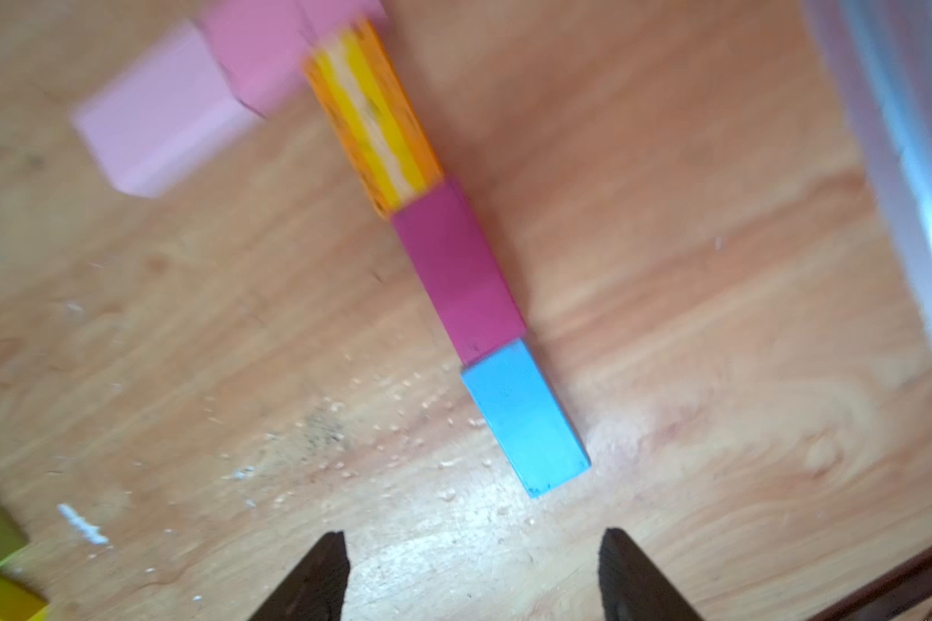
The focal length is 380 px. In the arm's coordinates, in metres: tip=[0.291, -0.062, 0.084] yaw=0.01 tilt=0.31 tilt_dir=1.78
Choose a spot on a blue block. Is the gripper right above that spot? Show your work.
Blue block: at (511, 392)
Going straight down, the gripper lands at: (489, 430)
Offset right in the picture ≈ 0.009 m
Offset up in the picture ≈ 0.021 m
Picture right, in the arm's axes = (cos(yaw), sin(yaw)) = (cos(0.01), sin(0.01)) = (1.000, 0.010)
Picture up, in the arm's axes = (-sin(yaw), cos(yaw)) = (-0.010, 1.000)
Move = offset right × picture right + offset up × picture up = 0.009 × (1.000, 0.010) + 0.021 × (-0.010, 1.000) = (0.009, 0.021) m
New position = tip + move = (0.291, -0.062) + (0.009, 0.021) = (0.300, -0.041) m
Distance to move = √(0.009² + 0.021²) = 0.023 m
Lined up (within 0.02 m)? 0.023 ≥ 0.02, so no
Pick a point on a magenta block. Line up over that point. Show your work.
Magenta block: at (435, 224)
Going straight down, the gripper lands at: (489, 430)
Offset right in the picture ≈ -0.019 m
Offset up in the picture ≈ 0.080 m
Picture right, in the arm's axes = (cos(yaw), sin(yaw)) = (cos(0.01), sin(0.01)) = (1.000, 0.010)
Picture up, in the arm's axes = (-sin(yaw), cos(yaw)) = (-0.010, 1.000)
Move = offset right × picture right + offset up × picture up = -0.019 × (1.000, 0.010) + 0.080 × (-0.010, 1.000) = (-0.020, 0.080) m
New position = tip + move = (0.291, -0.062) + (-0.020, 0.080) = (0.271, 0.018) m
Distance to move = √((-0.020)² + 0.080²) = 0.082 m
Lined up before moving (within 0.02 m)? 0.082 ≥ 0.02, so no
